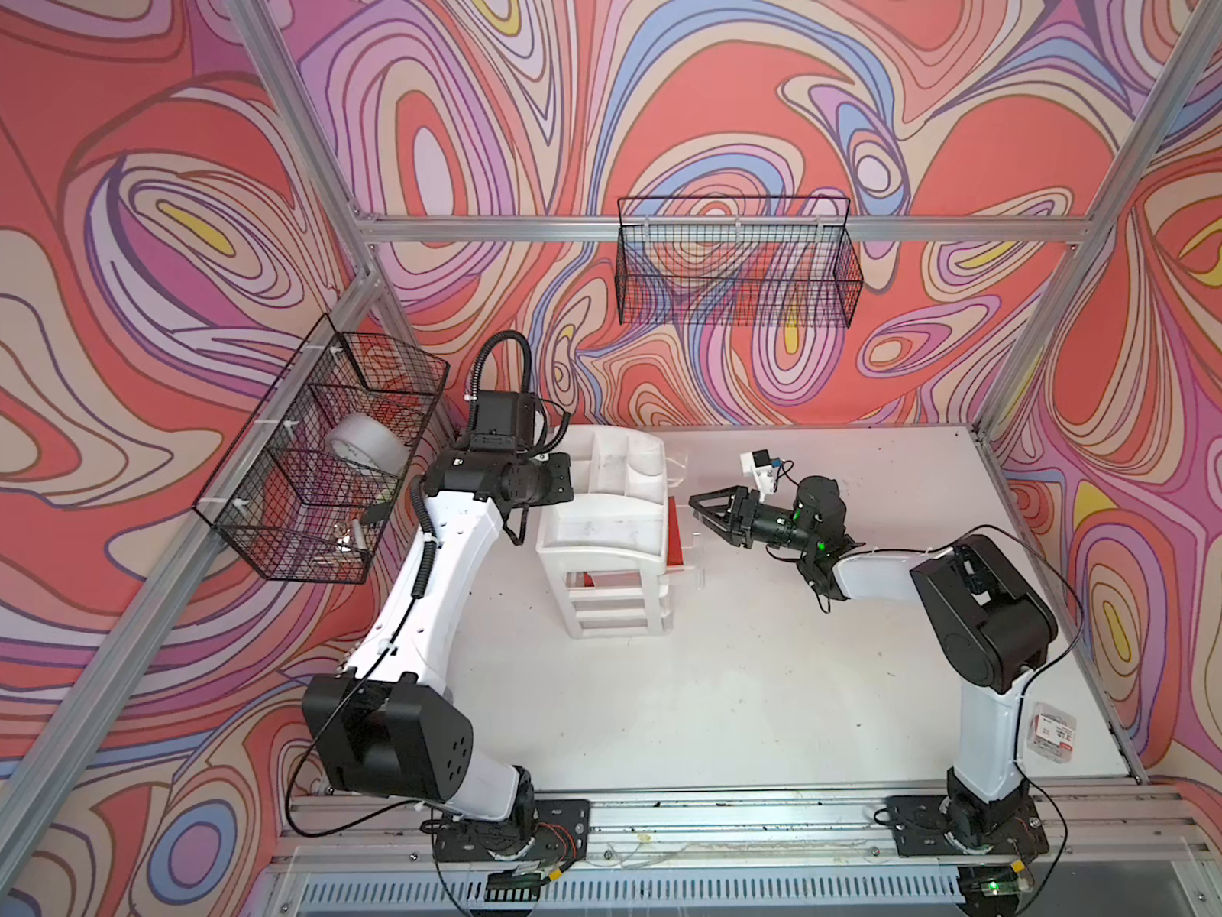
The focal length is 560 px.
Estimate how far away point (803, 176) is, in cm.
88.5
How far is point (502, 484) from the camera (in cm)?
55.4
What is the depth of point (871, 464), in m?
1.175
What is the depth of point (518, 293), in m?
1.021
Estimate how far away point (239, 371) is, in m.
0.695
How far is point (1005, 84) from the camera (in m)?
0.788
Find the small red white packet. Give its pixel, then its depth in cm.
(1052, 730), 81.1 cm
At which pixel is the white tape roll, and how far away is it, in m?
(364, 442), 0.749 m
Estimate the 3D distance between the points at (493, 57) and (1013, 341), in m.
1.015
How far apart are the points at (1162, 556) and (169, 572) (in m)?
1.227
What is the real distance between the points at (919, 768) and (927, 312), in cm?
78.6
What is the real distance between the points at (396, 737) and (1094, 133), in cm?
115.0
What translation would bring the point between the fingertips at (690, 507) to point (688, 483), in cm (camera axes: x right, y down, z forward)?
-0.4, -3.8, 8.4
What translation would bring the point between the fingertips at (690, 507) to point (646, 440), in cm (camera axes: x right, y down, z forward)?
-7.0, -10.6, 2.1
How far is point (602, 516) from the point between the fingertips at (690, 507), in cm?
13.5
